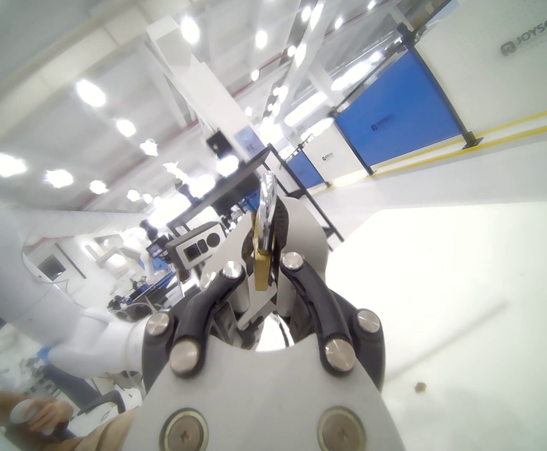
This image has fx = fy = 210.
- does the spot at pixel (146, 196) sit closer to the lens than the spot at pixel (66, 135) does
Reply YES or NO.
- NO
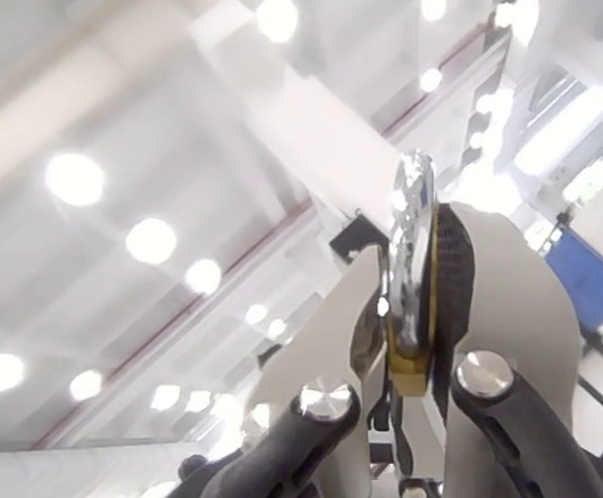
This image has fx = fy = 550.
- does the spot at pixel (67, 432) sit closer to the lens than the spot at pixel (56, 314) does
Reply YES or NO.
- NO
